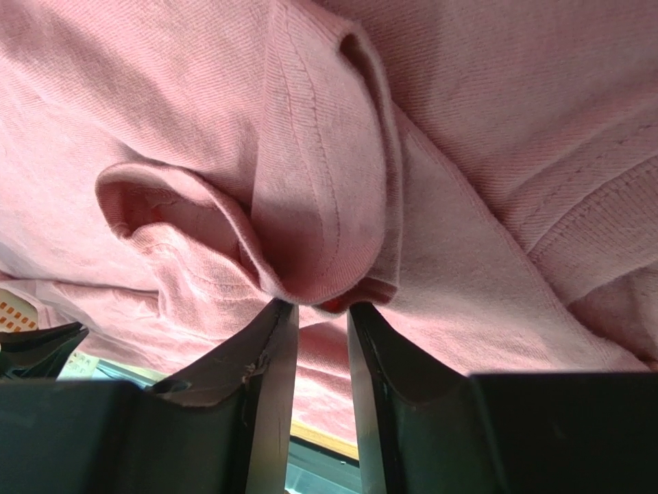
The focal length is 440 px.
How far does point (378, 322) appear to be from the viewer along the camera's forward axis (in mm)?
108

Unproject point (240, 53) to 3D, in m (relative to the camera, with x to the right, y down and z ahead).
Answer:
(-0.020, -0.043, 0.098)

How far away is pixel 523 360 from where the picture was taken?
0.458 feet

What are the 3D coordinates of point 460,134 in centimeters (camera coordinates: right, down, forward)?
(2.7, -2.3, 9.0)

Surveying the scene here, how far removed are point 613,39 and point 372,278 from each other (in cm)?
8.3

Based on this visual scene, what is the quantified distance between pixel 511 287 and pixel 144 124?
11.1cm

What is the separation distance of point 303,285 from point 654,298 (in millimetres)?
86

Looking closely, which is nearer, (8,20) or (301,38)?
(301,38)

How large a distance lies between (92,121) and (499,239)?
125 mm

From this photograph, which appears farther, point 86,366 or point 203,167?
point 86,366

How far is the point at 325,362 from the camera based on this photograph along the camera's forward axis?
0.630ft

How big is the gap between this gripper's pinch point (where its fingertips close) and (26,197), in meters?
0.195

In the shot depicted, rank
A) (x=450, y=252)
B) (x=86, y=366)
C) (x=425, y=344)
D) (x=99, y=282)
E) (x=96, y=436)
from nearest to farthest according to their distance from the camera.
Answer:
(x=96, y=436) → (x=450, y=252) → (x=425, y=344) → (x=99, y=282) → (x=86, y=366)

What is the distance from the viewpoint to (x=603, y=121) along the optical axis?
7.5cm

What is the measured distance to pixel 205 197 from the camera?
143 millimetres

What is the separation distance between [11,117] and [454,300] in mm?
181

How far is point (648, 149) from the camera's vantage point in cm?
7.5

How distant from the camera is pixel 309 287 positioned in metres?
0.129

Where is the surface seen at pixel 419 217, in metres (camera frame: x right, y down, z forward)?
(0.022, -0.007, 0.109)

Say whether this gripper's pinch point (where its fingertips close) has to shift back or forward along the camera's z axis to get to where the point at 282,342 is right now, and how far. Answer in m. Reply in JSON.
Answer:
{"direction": "back", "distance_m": 0.043}

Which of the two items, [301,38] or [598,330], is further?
[598,330]

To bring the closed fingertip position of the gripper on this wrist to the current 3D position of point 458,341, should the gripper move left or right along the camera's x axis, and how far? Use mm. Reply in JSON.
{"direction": "right", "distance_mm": 46}

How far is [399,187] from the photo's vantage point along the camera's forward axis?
0.101m

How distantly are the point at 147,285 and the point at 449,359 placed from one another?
7.61 inches

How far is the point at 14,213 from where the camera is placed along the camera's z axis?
0.277 metres

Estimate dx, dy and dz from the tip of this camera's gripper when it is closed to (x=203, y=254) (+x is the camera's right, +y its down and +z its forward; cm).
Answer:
(-4.1, -1.4, 0.5)

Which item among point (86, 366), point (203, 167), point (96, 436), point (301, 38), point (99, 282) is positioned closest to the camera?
point (96, 436)
